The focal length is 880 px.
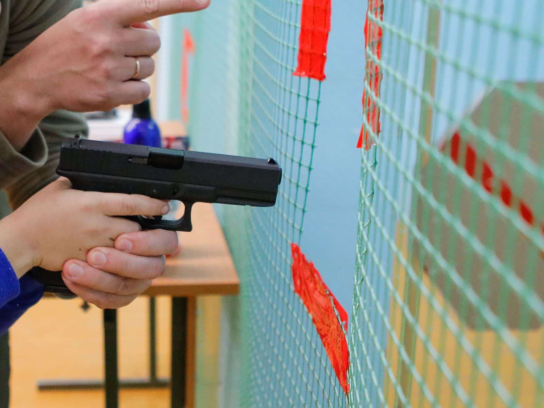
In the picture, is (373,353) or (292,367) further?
(292,367)

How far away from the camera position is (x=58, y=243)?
2.52ft

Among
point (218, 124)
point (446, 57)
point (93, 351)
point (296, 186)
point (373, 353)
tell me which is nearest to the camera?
point (446, 57)

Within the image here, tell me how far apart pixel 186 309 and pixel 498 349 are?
3.52 ft

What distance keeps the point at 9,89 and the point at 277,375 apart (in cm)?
43

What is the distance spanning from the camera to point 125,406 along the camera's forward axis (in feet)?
7.59

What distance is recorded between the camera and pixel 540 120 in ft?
1.40

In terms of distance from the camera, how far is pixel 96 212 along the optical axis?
77 cm

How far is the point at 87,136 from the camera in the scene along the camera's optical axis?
1.27 metres

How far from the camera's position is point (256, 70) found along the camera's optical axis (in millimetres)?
1099

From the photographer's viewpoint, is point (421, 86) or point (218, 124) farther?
point (218, 124)

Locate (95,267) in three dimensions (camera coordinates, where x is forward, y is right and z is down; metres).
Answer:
(0.79, -0.16, 0.06)

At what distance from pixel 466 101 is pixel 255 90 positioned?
684 mm

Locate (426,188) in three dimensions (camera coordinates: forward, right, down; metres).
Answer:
(0.51, 0.08, -0.01)

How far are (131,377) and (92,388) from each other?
126 mm

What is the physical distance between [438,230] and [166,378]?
79.7 inches

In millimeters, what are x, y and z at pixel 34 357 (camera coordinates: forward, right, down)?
(2492, -679, 445)

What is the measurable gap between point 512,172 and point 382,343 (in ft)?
0.74

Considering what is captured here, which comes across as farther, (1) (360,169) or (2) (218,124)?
(2) (218,124)

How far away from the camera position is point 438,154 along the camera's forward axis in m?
0.47

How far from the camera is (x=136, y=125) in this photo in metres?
1.54

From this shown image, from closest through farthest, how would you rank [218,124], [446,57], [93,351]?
[446,57] < [218,124] < [93,351]

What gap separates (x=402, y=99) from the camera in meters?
0.56
